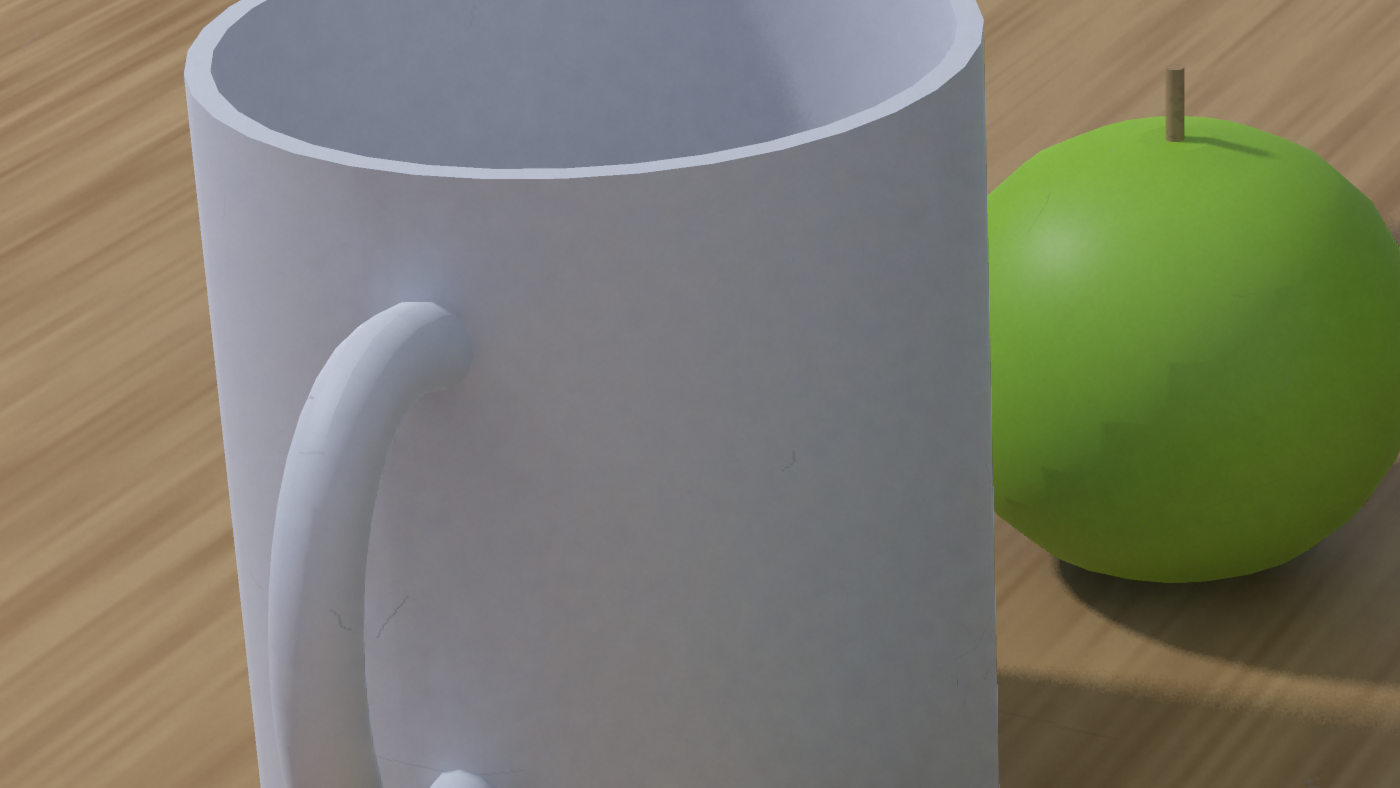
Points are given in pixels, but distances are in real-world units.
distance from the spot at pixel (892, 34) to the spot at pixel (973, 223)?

0.039 m.

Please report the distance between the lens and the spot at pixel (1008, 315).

0.518 m.

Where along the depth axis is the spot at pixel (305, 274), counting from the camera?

0.428 m.

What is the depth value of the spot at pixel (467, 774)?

0.444 m.

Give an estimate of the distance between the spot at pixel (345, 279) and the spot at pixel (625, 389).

0.033 m.

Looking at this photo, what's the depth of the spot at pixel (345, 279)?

0.425 m.

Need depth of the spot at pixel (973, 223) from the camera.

0.448 m.

